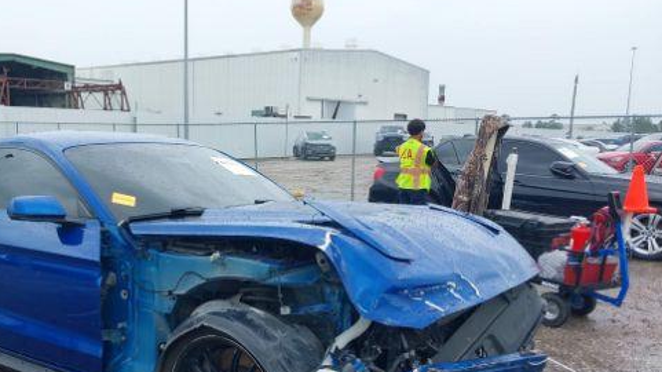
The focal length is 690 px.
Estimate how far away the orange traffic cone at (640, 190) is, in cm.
542.2
